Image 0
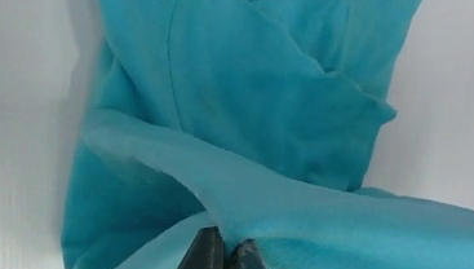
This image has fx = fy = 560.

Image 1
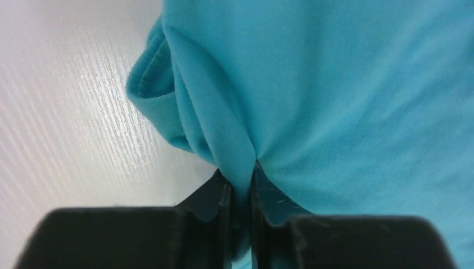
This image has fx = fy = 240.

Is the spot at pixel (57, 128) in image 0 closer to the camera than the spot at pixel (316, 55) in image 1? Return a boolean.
false
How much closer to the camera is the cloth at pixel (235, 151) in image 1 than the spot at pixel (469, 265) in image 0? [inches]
3.1 in
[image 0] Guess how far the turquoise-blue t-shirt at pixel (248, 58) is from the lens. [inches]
13.5 in
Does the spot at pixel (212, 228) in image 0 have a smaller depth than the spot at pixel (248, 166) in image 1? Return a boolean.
false
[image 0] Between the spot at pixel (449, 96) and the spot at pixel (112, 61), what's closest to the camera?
the spot at pixel (112, 61)
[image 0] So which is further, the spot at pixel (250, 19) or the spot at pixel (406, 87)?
the spot at pixel (406, 87)
